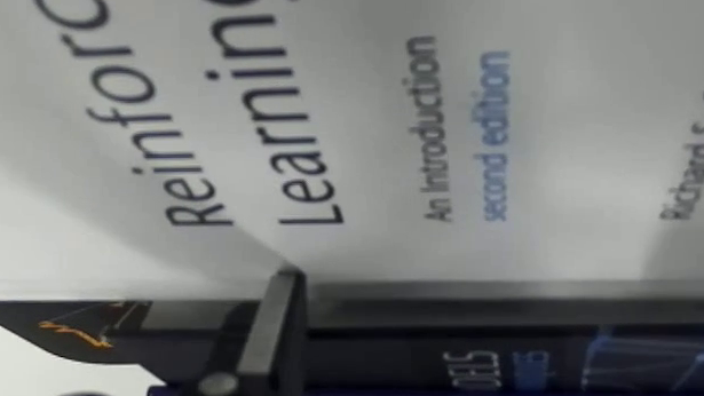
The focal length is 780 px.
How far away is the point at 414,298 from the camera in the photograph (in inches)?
6.06

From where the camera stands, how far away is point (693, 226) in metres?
0.12

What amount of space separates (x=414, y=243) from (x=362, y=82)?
4.3 centimetres

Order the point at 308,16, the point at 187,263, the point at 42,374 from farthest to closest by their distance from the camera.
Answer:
the point at 42,374 → the point at 187,263 → the point at 308,16

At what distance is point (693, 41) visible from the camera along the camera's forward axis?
88mm

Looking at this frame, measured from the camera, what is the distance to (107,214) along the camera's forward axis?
135mm

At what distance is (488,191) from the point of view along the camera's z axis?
0.12m

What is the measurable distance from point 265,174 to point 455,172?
0.03m

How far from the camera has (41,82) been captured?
10.4cm

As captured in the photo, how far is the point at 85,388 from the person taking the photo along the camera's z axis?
0.41 meters

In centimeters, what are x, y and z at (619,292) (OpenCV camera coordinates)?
(5.0, 1.8, 14.6)

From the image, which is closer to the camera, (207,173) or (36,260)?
(207,173)

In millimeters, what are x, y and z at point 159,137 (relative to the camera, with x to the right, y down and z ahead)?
(-28, -9, 114)

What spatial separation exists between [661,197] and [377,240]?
4.6 cm

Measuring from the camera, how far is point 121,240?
0.467 feet

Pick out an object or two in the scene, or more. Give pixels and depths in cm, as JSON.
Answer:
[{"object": "dark book", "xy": [386, 366], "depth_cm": 17.0}, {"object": "white book", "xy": [556, 22], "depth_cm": 8.7}]

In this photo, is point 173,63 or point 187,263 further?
point 187,263
